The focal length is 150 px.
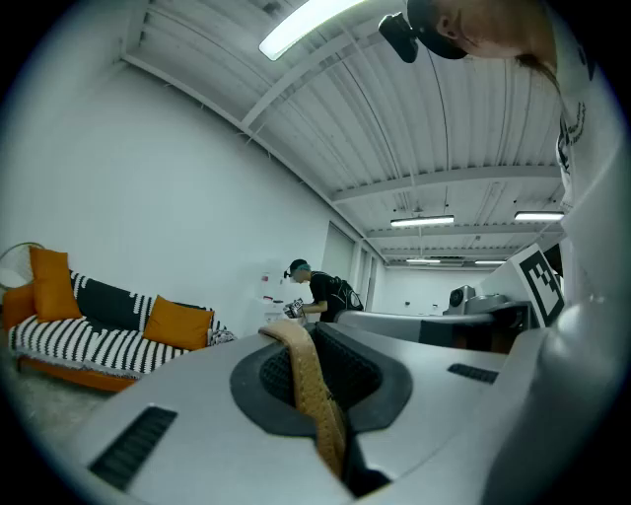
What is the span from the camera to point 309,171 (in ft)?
8.036

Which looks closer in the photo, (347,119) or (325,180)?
(347,119)

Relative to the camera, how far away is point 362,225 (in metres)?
4.360

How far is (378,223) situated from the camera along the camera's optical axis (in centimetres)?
406.5

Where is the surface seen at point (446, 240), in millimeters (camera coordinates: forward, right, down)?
(3925, 4229, -379)

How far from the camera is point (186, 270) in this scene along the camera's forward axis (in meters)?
1.253

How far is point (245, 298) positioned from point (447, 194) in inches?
152.20

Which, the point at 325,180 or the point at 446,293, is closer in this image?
the point at 325,180

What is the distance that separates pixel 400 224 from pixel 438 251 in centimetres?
318.7

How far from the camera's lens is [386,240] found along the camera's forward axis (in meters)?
4.940

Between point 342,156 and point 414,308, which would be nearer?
point 342,156

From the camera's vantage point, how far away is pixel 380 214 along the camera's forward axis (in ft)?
11.769

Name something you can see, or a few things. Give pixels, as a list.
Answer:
- strap [314, 390]
- sofa [89, 345]

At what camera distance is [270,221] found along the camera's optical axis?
211.5 cm

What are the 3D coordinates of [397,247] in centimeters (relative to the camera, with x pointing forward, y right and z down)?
(539.0, 320.7, -18.6)

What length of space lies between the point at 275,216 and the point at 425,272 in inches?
244.69

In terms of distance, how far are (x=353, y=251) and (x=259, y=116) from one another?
4.267 m

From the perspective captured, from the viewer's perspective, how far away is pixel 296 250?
8.262 feet
